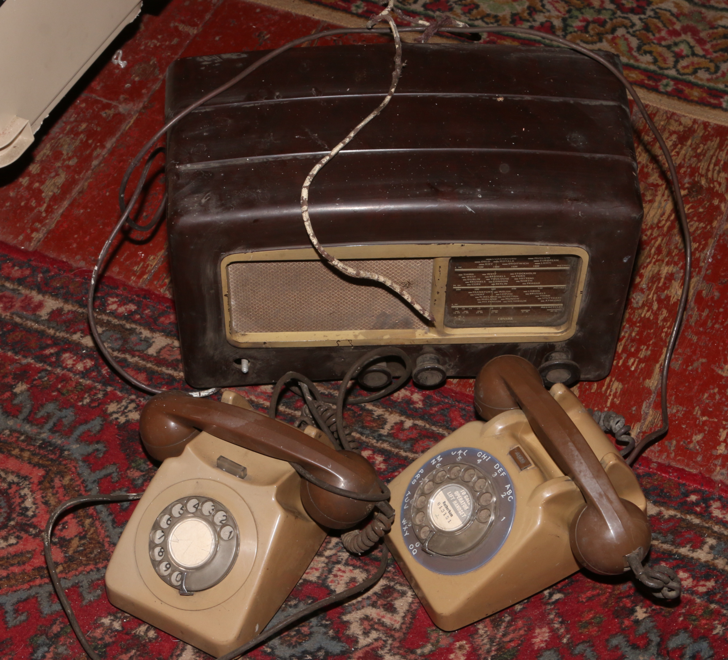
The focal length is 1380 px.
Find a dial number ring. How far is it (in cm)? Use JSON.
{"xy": [193, 543], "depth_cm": 123.5}
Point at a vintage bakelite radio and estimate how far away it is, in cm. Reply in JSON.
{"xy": [402, 211], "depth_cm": 124.4}
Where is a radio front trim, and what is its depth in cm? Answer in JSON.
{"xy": [435, 295], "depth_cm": 131.8}
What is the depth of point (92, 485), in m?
1.381
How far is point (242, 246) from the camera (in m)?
1.265
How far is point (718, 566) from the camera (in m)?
1.327
